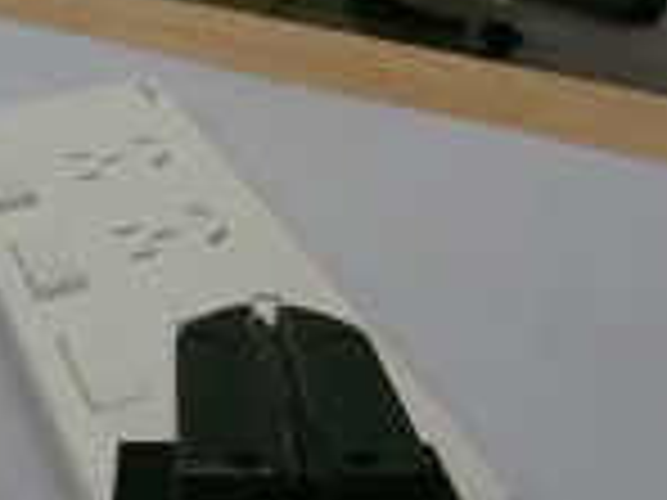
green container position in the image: no green container visible
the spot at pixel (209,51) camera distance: 477 millimetres
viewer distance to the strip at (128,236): 279 millimetres
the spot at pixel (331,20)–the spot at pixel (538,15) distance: 417 millimetres
